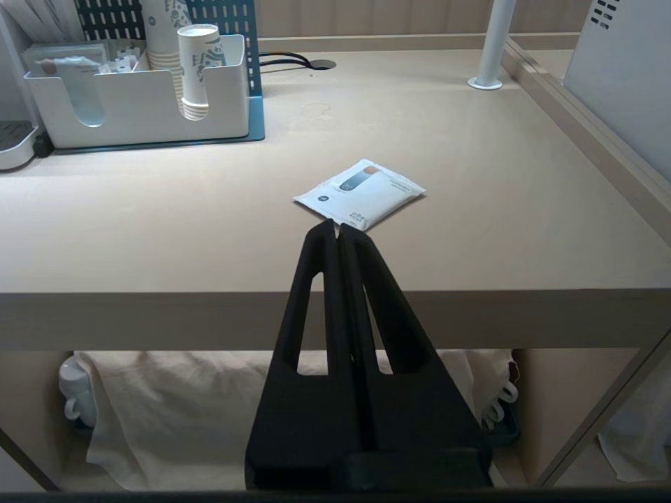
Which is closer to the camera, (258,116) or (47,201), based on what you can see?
(47,201)

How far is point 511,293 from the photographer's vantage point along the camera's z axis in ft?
1.434

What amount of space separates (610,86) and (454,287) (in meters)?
0.413

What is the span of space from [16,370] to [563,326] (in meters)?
0.722

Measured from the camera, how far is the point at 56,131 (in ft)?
1.928

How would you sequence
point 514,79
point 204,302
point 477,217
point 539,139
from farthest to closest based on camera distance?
point 514,79
point 539,139
point 477,217
point 204,302

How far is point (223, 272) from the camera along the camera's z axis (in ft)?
1.440

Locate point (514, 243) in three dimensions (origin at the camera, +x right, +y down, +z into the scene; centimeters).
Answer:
(18.1, -0.8, 48.5)

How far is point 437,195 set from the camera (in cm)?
54.6

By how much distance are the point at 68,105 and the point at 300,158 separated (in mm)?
310

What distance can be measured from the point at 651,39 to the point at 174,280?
0.606m

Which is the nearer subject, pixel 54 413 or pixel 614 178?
pixel 614 178

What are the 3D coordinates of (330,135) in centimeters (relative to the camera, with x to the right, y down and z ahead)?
(-1.0, -16.4, 65.6)

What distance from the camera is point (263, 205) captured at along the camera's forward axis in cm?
52.3

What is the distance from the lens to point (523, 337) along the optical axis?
0.483 metres

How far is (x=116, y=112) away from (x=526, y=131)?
567 millimetres

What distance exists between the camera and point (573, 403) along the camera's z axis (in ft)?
2.154

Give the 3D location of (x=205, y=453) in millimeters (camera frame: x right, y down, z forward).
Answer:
(-228, 351, 772)

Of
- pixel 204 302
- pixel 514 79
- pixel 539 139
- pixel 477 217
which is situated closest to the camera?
pixel 204 302

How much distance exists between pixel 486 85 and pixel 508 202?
0.342 meters

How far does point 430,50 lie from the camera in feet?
3.070

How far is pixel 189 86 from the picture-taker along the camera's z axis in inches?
23.10

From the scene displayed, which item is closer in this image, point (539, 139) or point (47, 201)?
point (47, 201)
